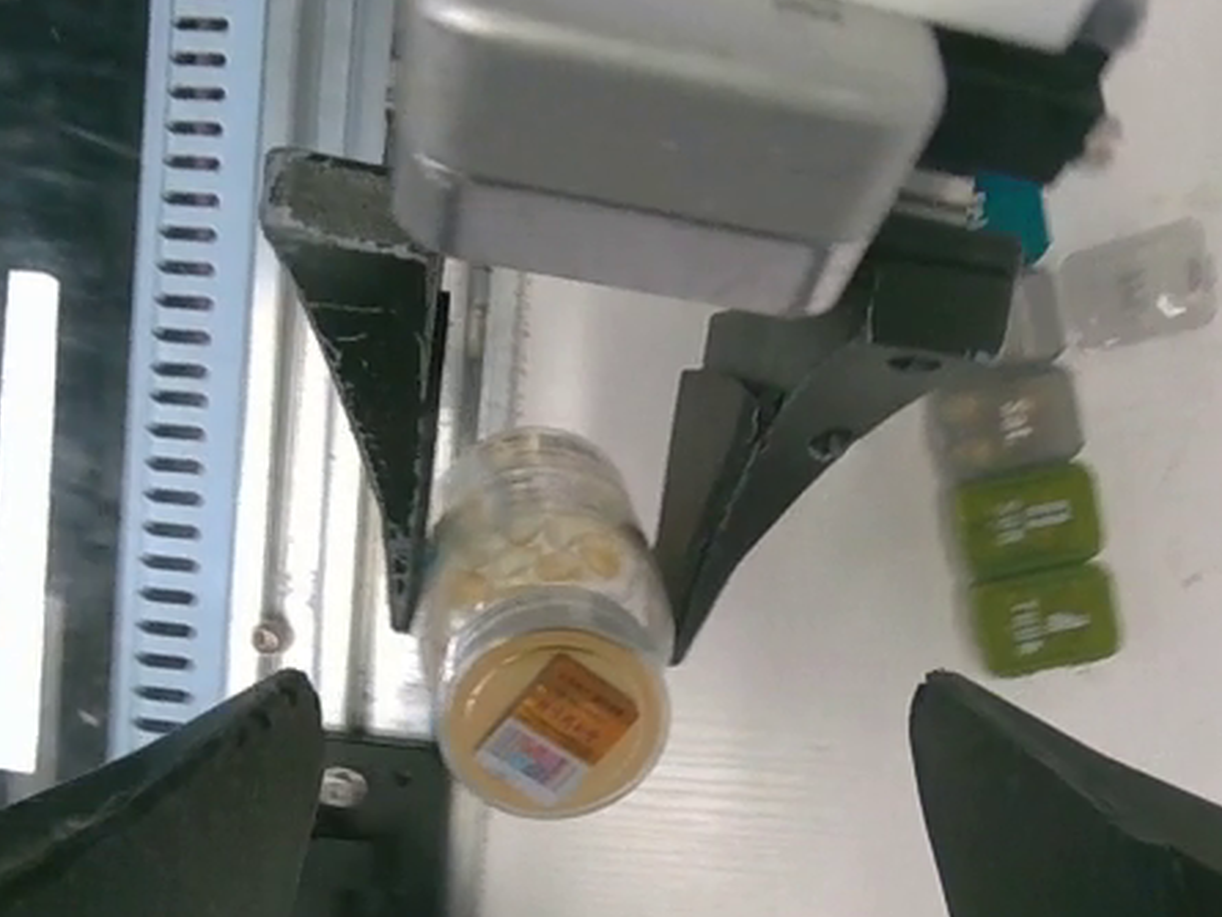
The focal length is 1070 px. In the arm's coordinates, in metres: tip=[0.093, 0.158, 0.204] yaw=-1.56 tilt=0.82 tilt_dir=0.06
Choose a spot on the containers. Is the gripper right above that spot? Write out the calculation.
Containers: pixel (1031, 523)
Spot straight below the gripper: (631, 661)
Offset right in the image ≈ 0.107 m
Offset up in the image ≈ 0.021 m
Image right, in the arm's axes = (cos(yaw), sin(yaw)) = (cos(-1.56), sin(-1.56)) = (0.011, -1.000)
Image up, in the arm's axes = (-sin(yaw), cos(yaw)) = (1.000, 0.011)
Move = offset right × image right + offset up × image up = 0.107 × (0.011, -1.000) + 0.021 × (1.000, 0.011) = (0.022, -0.107) m
New position = tip + move = (0.093, 0.158) + (0.022, -0.107) = (0.115, 0.051) m
Distance to move = √(0.022² + (-0.107)²) = 0.109 m
Lined up (within 0.02 m)? 0.109 ≥ 0.02, so no
